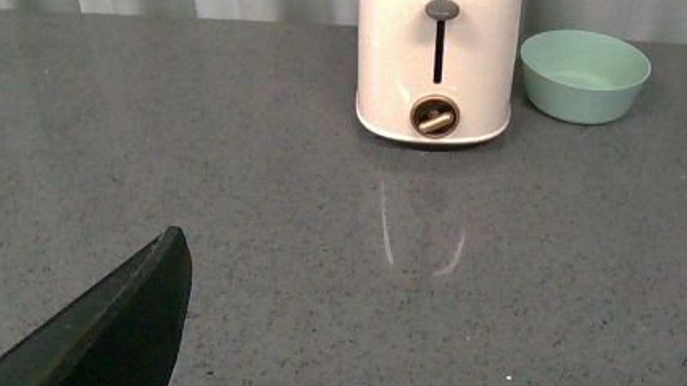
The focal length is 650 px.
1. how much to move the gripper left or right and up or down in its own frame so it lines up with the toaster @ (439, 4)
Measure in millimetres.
right 32 millimetres, down 90 millimetres
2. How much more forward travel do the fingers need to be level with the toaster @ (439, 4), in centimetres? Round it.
36 centimetres
